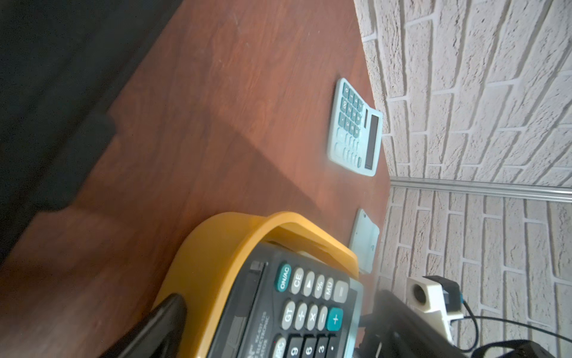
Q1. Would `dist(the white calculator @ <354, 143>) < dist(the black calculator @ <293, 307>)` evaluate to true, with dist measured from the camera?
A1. No.

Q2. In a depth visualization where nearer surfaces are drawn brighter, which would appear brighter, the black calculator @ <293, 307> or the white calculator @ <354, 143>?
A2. The black calculator.

